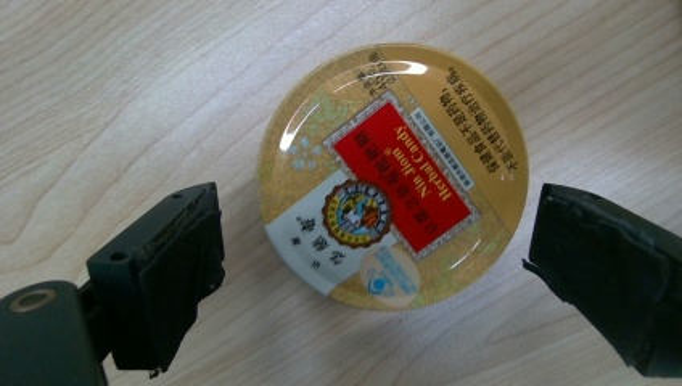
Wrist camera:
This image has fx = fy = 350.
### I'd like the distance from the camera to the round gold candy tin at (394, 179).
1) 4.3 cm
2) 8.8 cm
2

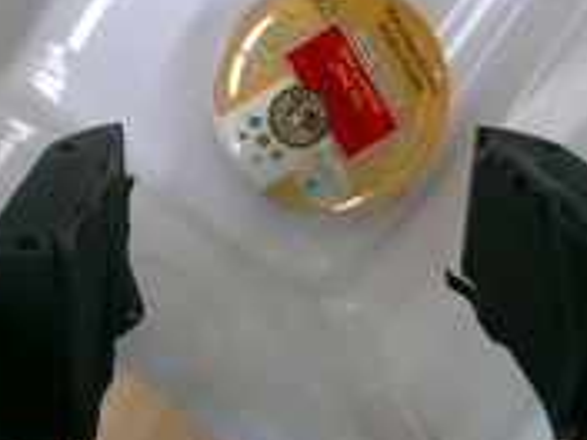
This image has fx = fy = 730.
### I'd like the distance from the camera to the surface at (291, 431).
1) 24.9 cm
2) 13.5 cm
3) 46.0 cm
2

